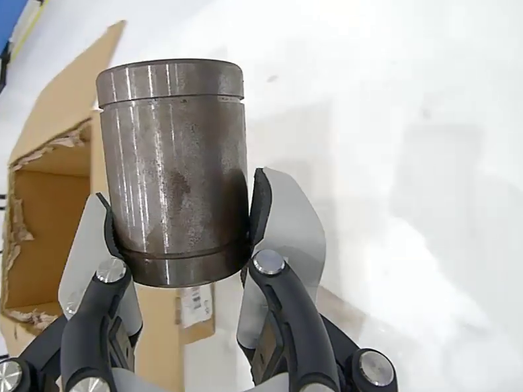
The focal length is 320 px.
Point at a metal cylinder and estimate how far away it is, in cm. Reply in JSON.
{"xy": [170, 157], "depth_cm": 9.8}
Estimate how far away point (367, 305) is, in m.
0.264
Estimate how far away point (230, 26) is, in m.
0.408
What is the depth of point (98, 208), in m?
0.117
